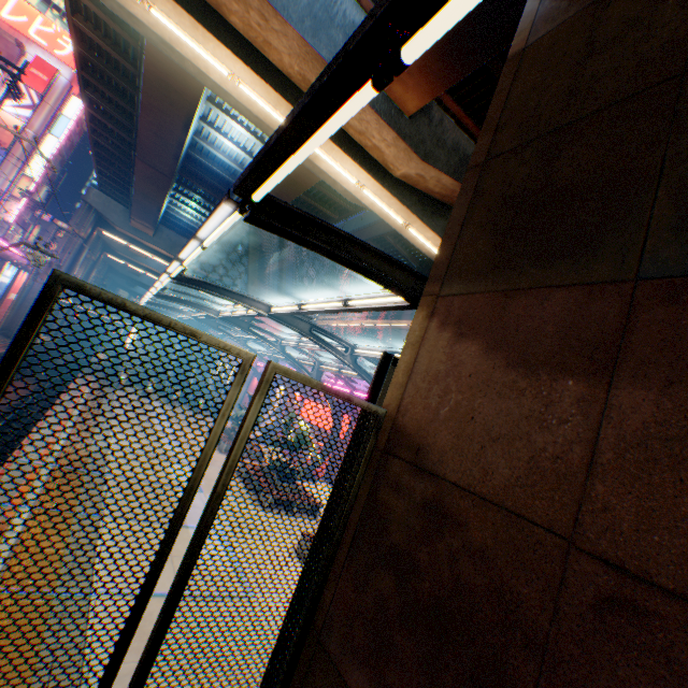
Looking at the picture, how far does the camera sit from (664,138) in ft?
7.13

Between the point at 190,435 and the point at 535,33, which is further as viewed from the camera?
the point at 190,435

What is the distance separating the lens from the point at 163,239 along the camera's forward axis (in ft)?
116

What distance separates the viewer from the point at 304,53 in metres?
9.14

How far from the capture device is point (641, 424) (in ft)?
5.57

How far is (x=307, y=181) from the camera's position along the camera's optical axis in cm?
1603

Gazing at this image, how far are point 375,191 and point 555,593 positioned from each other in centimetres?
1280

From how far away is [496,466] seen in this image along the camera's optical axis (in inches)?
85.4

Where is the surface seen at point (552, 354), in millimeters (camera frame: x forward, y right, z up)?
(2178, 1317, -65)

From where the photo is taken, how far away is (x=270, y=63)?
32.1 feet

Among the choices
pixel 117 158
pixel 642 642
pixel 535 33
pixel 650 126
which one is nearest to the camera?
pixel 642 642

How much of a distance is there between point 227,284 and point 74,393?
2299 cm

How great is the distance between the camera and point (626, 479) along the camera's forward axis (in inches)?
65.3

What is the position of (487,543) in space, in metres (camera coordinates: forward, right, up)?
(2.03, 0.84, -1.17)

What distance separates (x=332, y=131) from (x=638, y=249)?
202cm

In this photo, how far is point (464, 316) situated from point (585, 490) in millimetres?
1492

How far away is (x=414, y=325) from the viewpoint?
3.32m

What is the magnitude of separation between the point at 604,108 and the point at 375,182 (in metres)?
10.2

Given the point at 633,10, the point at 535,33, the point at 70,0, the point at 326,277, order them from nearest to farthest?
the point at 633,10 → the point at 535,33 → the point at 70,0 → the point at 326,277

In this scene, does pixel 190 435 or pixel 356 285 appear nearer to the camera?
pixel 190 435

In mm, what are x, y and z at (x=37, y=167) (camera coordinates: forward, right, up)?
(48156, -42964, 24755)

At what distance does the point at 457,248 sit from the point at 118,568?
11.5 ft
